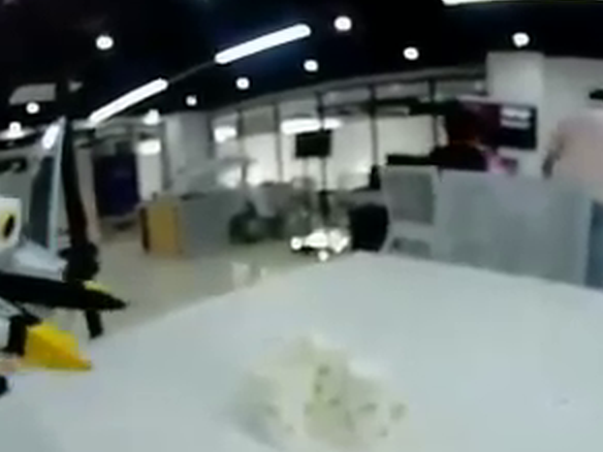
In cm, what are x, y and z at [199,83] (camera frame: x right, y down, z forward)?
(-143.0, -214.3, 604.5)

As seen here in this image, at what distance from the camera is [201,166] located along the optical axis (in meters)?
5.952

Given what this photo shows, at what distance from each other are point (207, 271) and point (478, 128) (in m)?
3.141

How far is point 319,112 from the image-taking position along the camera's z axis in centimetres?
622.7

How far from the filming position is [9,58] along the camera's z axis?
3.922 m

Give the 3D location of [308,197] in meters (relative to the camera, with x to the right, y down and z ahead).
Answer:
(0.104, -0.412, 6.164)

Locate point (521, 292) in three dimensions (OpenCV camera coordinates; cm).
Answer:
(48.1, 12.0, 86.1)

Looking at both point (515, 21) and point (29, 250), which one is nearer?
point (29, 250)

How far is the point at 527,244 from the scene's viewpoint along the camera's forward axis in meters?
0.998

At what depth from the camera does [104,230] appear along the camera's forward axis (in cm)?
597.1

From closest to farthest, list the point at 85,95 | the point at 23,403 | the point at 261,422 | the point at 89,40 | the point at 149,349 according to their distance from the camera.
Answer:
1. the point at 261,422
2. the point at 23,403
3. the point at 149,349
4. the point at 89,40
5. the point at 85,95

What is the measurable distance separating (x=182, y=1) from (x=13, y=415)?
4.276m

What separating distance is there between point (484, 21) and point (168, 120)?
4.325 m

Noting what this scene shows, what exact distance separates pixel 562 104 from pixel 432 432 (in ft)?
16.716

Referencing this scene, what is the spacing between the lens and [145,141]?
19.424ft

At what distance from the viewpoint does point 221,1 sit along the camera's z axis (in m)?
3.930

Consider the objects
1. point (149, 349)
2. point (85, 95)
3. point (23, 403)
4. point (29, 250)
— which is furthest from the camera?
point (85, 95)

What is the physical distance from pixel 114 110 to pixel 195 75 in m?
1.262

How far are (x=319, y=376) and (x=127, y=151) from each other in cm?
616.5

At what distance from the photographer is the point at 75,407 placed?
45.1cm

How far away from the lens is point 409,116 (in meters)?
5.746

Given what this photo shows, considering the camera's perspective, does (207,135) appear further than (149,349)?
Yes
